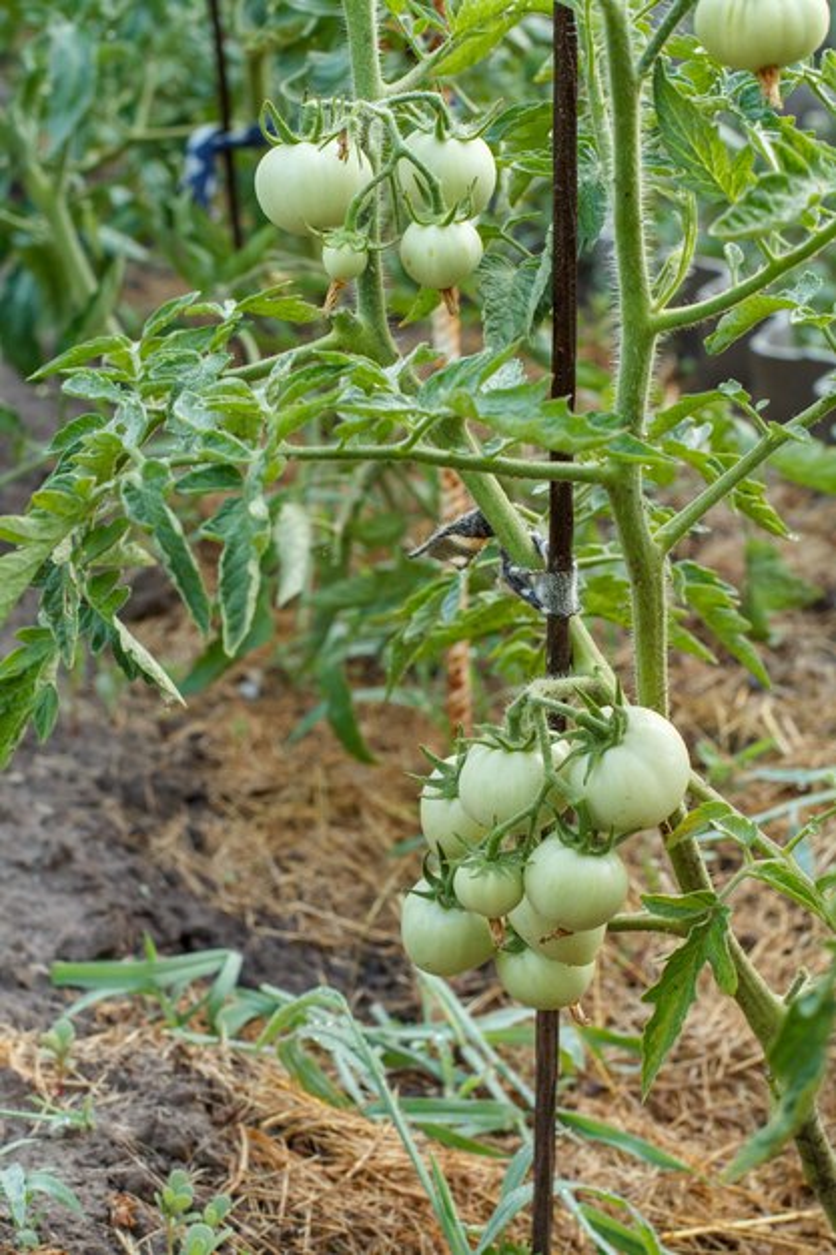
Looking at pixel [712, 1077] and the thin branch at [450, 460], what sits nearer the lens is the thin branch at [450, 460].
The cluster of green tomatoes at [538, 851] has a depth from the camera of 4 ft.
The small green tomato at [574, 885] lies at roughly 4 ft from the camera.
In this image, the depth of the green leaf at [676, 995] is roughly 4 ft.
